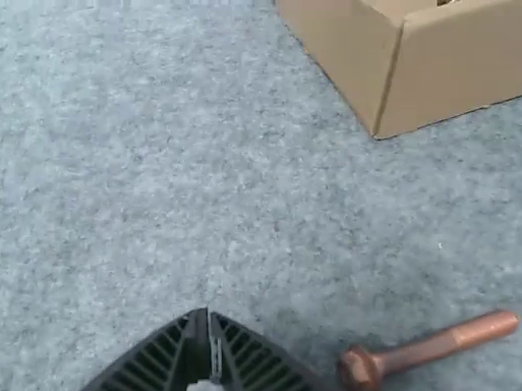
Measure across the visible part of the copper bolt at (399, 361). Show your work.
Actual size ≈ 6.4 cm
Edge pixels: (340, 376), (494, 339)
Size in pixels = √((494 − 340)² + (376 − 339)²) = 158 px
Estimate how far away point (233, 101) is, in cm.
26.9
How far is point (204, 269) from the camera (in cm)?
20.9
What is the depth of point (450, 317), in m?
0.191
